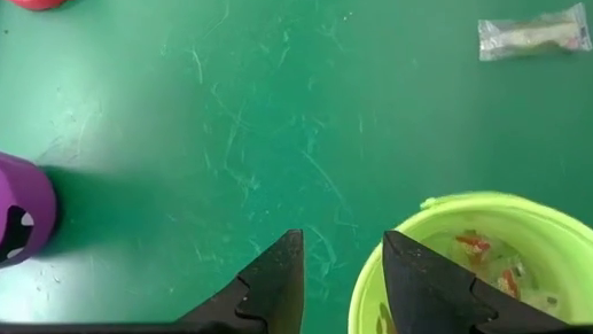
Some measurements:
distance between pixel (104, 103) and pixel (393, 263) (millimetres) = 411
distance between pixel (164, 287) and pixel (373, 132) (millimetres) = 251
distance between pixel (498, 176) and pixel (514, 273) (millimetres) = 77
range to pixel (393, 263) (millimetres) = 92
camera-to-pixel (373, 132) distance (millimetres) = 325
pixel (104, 103) z-depth (millimetres) = 416
